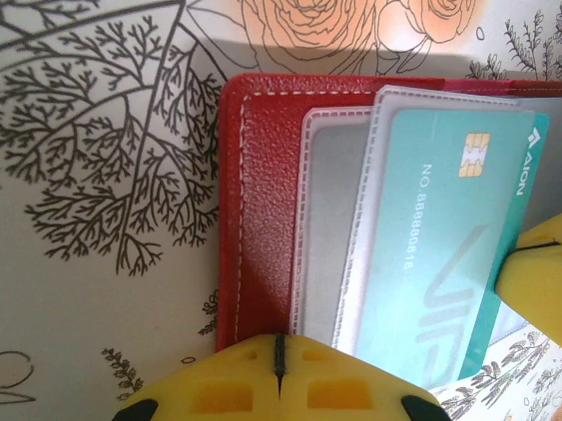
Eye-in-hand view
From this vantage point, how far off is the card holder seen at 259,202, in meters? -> It's 0.07 m away.
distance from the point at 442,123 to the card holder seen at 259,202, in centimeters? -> 5 cm or so.
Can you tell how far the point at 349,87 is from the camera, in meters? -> 0.07 m.
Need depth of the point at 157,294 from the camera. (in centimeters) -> Somewhere near 8 cm.
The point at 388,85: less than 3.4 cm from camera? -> no
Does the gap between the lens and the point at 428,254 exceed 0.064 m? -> yes
